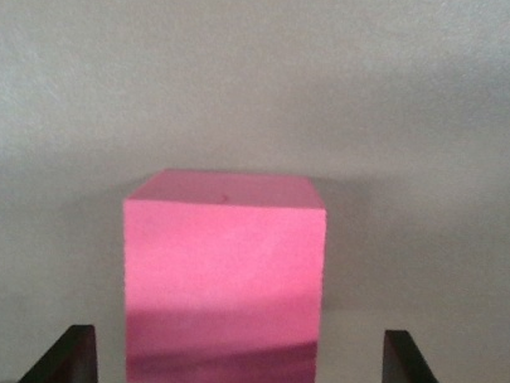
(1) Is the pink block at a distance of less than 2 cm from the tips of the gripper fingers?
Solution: no
